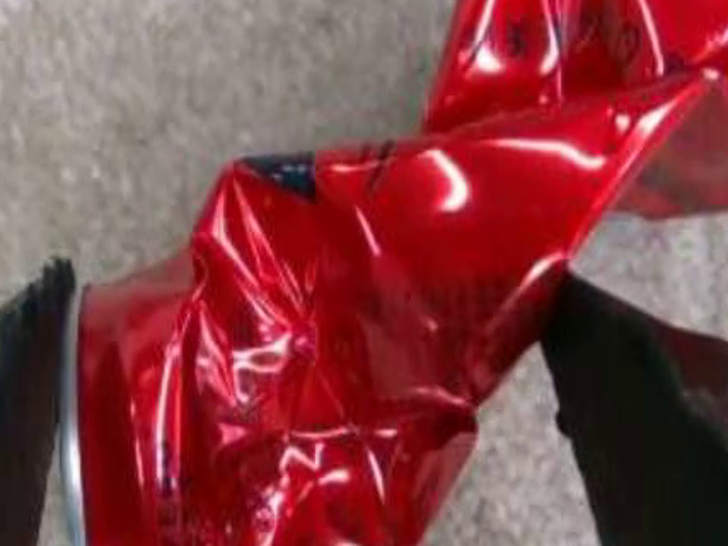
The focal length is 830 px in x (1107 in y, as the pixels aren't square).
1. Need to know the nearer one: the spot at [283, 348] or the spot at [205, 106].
the spot at [283, 348]
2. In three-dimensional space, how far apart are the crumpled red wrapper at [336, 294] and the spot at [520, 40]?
38 millimetres
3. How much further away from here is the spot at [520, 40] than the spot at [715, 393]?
25 millimetres
